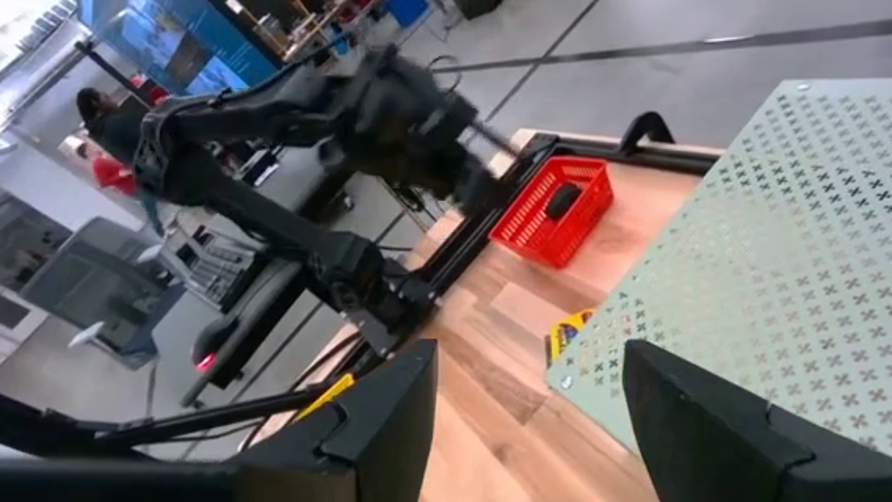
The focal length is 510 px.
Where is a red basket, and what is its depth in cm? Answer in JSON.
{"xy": [565, 232], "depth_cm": 63.3}
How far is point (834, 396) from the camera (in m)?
0.257
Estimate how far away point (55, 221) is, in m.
4.275
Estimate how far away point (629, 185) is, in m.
0.680
